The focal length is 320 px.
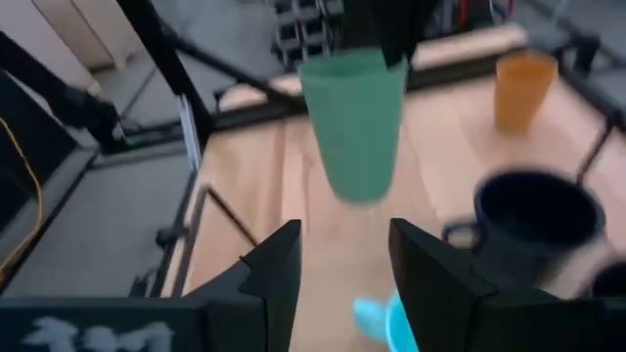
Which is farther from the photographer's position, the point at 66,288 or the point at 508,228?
the point at 66,288

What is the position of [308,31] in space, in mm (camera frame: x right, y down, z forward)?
(-37, -1000, 2159)

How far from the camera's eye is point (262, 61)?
2.699 m

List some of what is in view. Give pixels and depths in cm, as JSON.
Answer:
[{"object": "orange cup", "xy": [523, 89], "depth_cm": 45.9}]

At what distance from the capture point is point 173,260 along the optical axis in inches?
20.11

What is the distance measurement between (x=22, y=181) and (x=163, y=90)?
1.392 metres

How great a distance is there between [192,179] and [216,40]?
10.144 feet

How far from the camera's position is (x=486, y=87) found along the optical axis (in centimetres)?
62.0

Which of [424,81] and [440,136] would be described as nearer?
[440,136]

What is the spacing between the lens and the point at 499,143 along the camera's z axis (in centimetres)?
51.8

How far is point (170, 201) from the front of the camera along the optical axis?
188.9 centimetres

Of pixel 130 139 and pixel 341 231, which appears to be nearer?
pixel 341 231

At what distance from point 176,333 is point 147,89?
3.626 meters

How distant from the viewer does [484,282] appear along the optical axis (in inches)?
2.46

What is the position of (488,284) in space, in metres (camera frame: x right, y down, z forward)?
(0.034, 0.021, 0.062)

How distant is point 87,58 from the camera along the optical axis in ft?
10.515

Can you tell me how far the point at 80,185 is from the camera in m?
2.253

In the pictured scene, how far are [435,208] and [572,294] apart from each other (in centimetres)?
18.6
